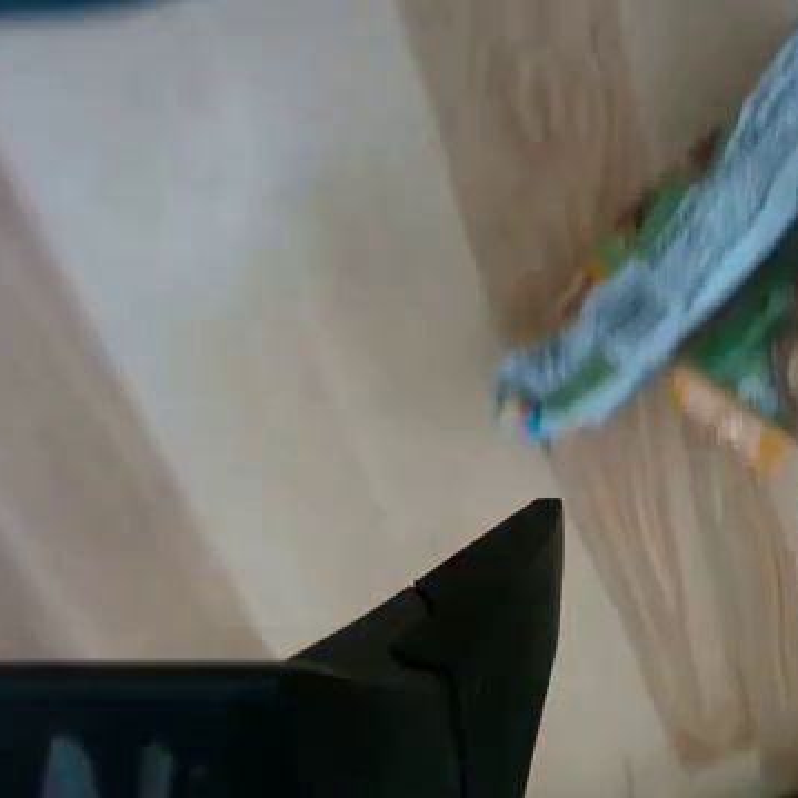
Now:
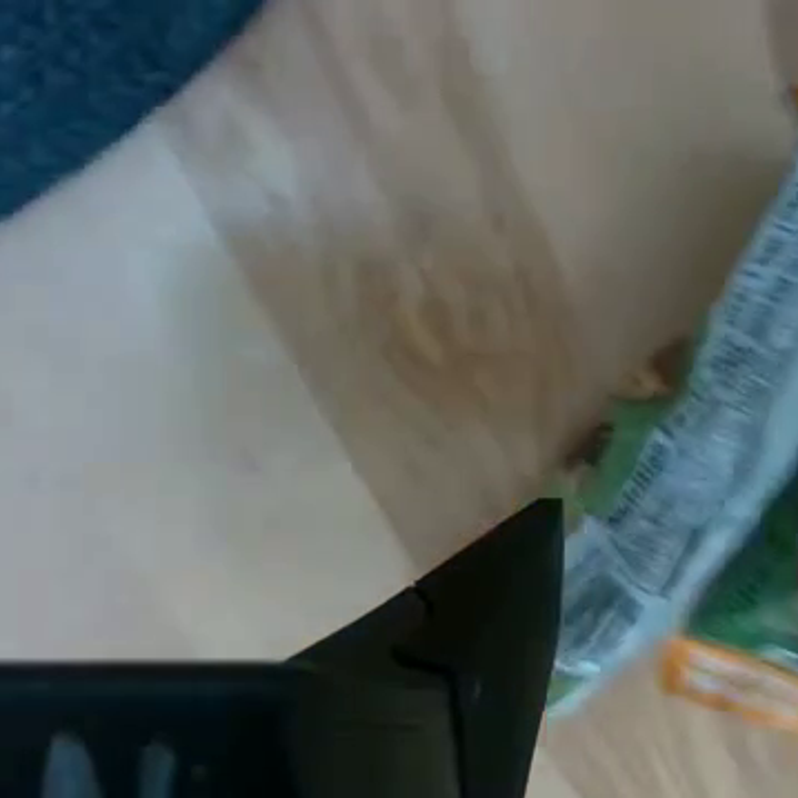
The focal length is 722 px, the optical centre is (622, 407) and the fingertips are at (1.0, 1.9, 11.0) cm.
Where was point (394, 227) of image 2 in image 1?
[522, 28]
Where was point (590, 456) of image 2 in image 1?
[635, 221]
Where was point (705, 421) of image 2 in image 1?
[720, 199]
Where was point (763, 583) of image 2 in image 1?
[745, 334]
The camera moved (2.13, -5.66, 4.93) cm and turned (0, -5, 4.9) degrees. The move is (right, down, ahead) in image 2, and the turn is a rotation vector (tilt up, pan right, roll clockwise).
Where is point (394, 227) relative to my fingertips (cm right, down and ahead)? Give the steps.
Match in image 1: (522, 28)
Lens distortion: small
Without the rotation = (522, 28) rotated by (0, 5, -4.9) degrees = (554, 39)
Disparity in y = 39 - 227 = -188 px
Pixels from centre = 39 - 407 = -368 px
Depth = (focal length · move down - pixels from centre · move ahead) / disparity = (722 · (-5.66) - (-368) · 4.93) / (-188) = (-4086.52 - (-1814.24)) / (-188) = -2272.28 / (-188) = 12.1 cm
Right of the camera = (x - centre x) · depth / focal length = (394 - 622) · 12.1 / 722 = -3.8 cm
Down from the camera = (y - centre y) · depth / focal length = (227 - 407) · 12.1 / 722 = -3.0 cm
Offset = (right, down, depth) - fingertips = (-3.8, -3.0, 12.1) - (1.0, 1.9, 11.0) = (-4.8, -4.9, 1.1) cm
Between the fingers? no
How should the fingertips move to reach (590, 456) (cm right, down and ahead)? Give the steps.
Match in image 1: (635, 221)
Lens distortion: small
Without the rotation = (635, 221) rotated by (0, 5, -4.9) degrees = (682, 217)
Disparity in y = 217 - 456 = -239 px
Pixels from centre = 217 - 407 = -190 px
Depth = (focal length · move down - pixels from centre · move ahead) / disparity = (722 · (-5.66) - (-190) · 4.93) / (-239) = (-4086.52 - (-936.7)) / (-239) = -3149.82 / (-239) = 13.2 cm
Right of the camera = (x - centre x) · depth / focal length = (590 - 622) · 13.2 / 722 = -0.6 cm
Down from the camera = (y - centre y) · depth / focal length = (456 - 407) · 13.2 / 722 = 0.9 cm
Offset = (right, down, depth) - fingertips = (-0.6, 0.9, 13.2) - (1.0, 1.9, 11.0) = (-1.6, -1.0, 2.2) cm
Between the fingers? no
